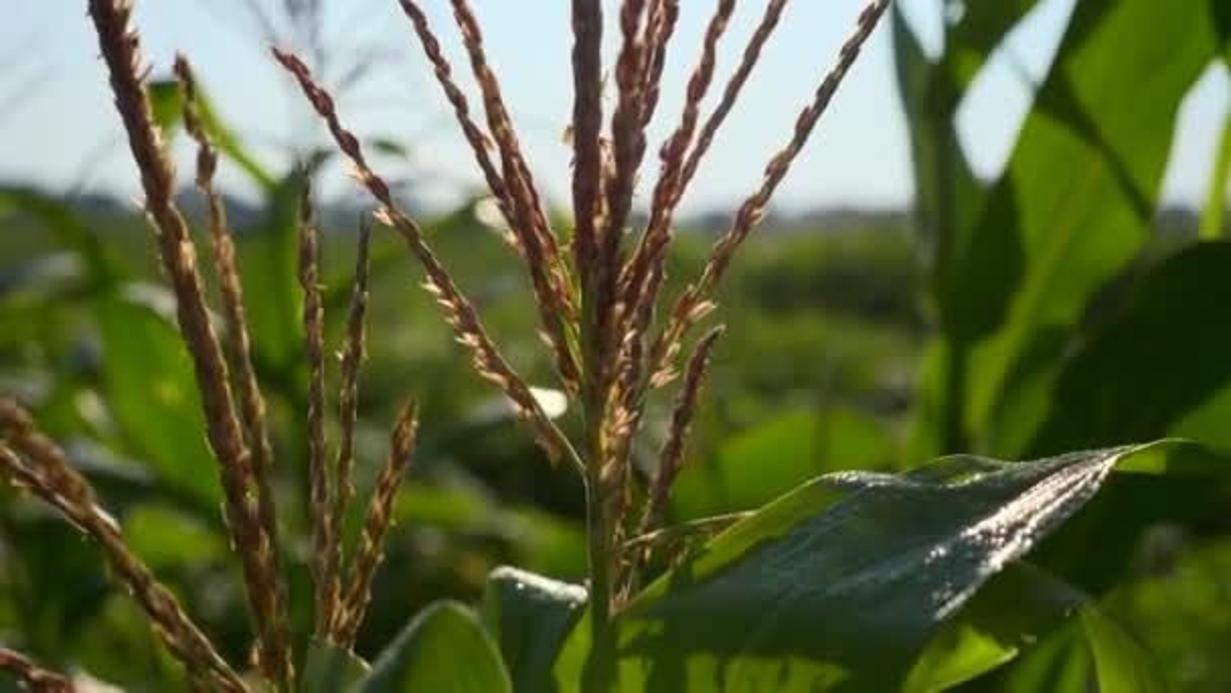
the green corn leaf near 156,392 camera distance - 2.17m
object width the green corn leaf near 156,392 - 0.07m
